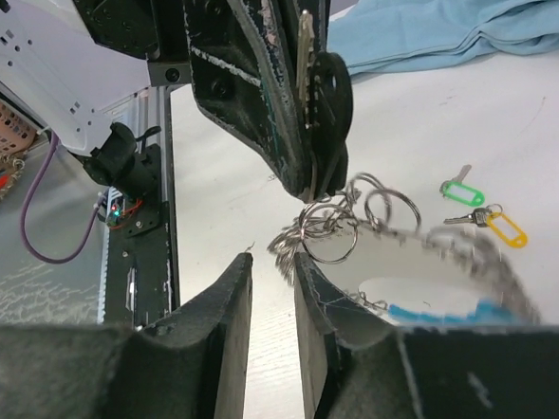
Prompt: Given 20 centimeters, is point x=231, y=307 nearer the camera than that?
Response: Yep

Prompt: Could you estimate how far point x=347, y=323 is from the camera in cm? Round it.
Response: About 8 centimeters

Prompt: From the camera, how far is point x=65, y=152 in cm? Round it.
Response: About 83 centimeters

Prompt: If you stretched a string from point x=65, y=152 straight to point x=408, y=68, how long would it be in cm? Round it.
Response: About 73 centimeters

